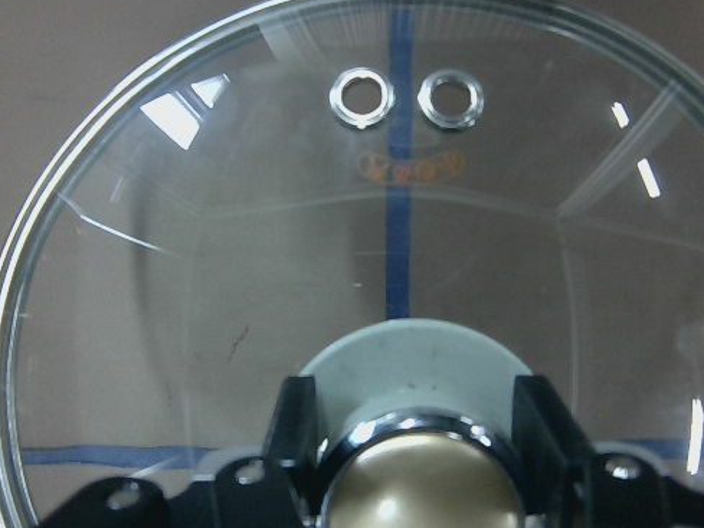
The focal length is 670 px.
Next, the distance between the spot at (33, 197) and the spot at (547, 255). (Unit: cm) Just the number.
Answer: 19.1
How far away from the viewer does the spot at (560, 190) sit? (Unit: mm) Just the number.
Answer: 266
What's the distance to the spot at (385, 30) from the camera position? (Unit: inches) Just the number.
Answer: 9.6
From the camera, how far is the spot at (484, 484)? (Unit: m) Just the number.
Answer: 0.130
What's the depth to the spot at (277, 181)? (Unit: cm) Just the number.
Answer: 26.8
